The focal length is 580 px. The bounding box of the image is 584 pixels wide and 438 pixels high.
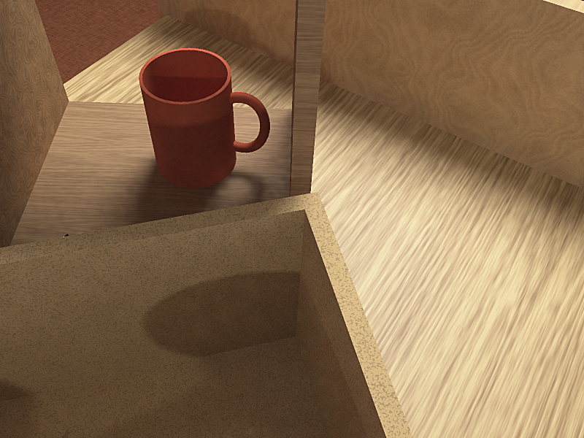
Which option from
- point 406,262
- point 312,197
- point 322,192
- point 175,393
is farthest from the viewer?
point 322,192

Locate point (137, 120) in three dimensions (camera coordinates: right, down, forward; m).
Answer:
(-0.172, -0.109, 0.644)

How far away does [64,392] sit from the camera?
45.6cm

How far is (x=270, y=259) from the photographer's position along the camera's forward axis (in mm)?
396

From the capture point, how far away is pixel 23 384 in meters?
0.439

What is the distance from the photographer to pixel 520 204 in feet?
1.969

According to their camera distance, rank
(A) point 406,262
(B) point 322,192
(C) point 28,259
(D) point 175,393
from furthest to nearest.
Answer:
(B) point 322,192 → (A) point 406,262 → (D) point 175,393 → (C) point 28,259

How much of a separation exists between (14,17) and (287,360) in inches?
15.47

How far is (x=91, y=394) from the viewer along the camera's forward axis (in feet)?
1.494

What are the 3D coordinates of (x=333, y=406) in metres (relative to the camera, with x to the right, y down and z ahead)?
(0.028, 0.125, 0.386)

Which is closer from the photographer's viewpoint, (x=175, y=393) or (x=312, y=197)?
(x=312, y=197)

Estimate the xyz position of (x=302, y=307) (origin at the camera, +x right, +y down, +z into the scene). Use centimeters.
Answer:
(0.8, 6.7, 43.5)

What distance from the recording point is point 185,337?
44.7cm

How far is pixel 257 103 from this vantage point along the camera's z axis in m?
0.535

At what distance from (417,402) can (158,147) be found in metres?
0.329

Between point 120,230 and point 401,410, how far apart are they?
0.627 ft

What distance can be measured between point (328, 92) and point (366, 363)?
18.46 inches

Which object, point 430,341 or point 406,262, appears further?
point 406,262

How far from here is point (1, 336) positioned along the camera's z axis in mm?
384

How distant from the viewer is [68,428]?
0.438m

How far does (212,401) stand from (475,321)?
238 millimetres

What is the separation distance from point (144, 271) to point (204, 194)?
214 mm

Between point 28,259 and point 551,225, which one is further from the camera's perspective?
point 551,225
